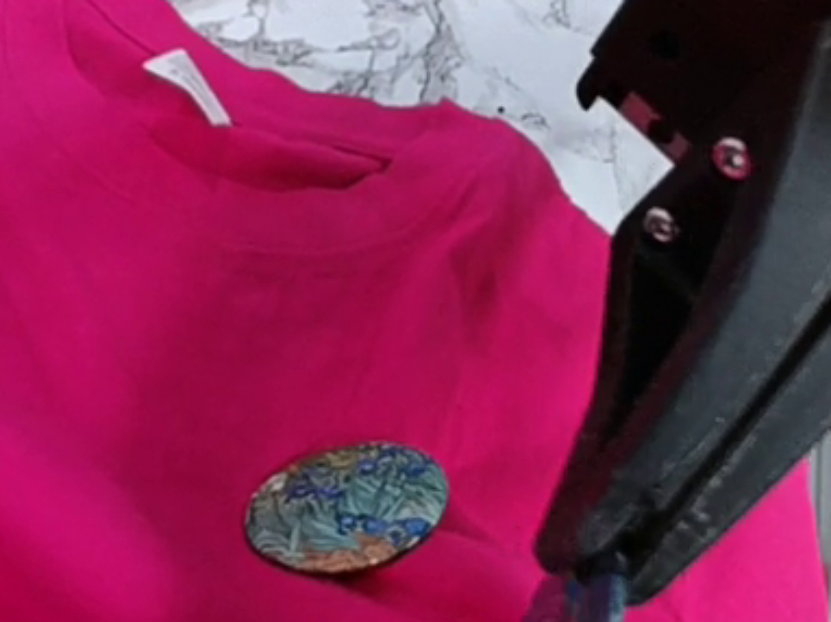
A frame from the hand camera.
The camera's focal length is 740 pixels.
I need the fabric at [103, 305] at the oval blue-purple brooch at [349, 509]. Do I move it left or right in the picture?
Options: left | right
-> right
Where is the fabric at [103, 305] vertically in the frame compared to the oval blue-purple brooch, up or down?
Options: down | up
-> up
